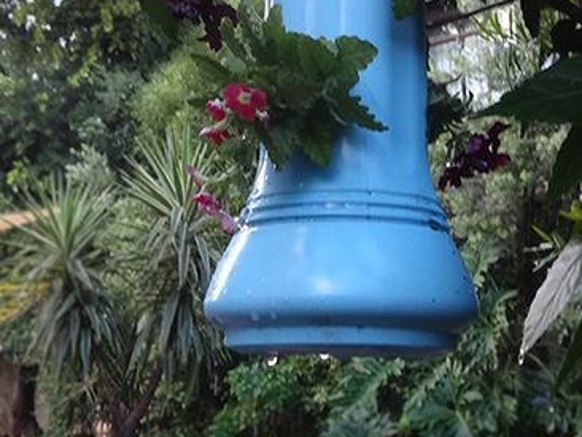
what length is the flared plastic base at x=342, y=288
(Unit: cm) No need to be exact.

approx. 10 cm

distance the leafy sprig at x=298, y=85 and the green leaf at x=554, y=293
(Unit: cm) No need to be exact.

approx. 17 cm

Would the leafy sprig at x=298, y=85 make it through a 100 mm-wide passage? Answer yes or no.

yes

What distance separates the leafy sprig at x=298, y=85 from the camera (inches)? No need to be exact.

approx. 18 in

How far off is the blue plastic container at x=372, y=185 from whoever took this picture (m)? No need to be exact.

approx. 0.47 m

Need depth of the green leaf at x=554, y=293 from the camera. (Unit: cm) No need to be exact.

approx. 55 cm

